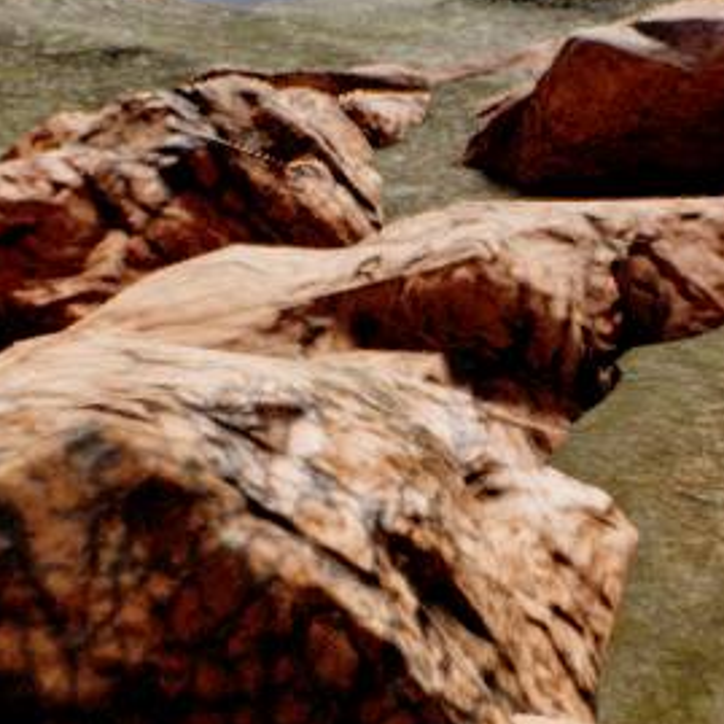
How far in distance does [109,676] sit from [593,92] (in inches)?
1212

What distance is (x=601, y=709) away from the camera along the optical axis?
12.2 meters

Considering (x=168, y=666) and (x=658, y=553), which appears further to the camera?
(x=658, y=553)

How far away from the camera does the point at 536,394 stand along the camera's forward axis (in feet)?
61.9

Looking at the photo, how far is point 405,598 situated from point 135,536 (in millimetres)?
2864

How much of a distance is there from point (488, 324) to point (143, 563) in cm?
1261

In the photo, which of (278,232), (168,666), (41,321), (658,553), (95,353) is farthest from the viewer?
(278,232)

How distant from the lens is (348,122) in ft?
141

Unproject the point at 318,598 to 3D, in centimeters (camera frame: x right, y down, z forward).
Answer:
(-40, 233, 829)

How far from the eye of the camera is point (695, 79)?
31.4m

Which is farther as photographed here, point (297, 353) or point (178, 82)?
point (178, 82)

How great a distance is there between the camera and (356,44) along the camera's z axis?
6348 cm

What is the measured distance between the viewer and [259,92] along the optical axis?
3226 centimetres

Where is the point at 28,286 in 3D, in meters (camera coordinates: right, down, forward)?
(-9.16, -1.97, 24.88)

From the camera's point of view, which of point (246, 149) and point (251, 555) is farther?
point (246, 149)

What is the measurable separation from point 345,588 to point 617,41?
29.5 metres

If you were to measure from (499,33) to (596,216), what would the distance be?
149ft

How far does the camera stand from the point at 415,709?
796cm

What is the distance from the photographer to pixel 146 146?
28409mm

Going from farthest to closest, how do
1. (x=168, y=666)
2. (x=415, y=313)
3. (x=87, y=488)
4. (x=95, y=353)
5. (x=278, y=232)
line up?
(x=278, y=232)
(x=415, y=313)
(x=95, y=353)
(x=87, y=488)
(x=168, y=666)

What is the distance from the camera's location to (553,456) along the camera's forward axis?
17.7 m

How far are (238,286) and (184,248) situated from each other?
15.6 ft

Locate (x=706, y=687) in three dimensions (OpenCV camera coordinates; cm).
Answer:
(526, 497, 1239)
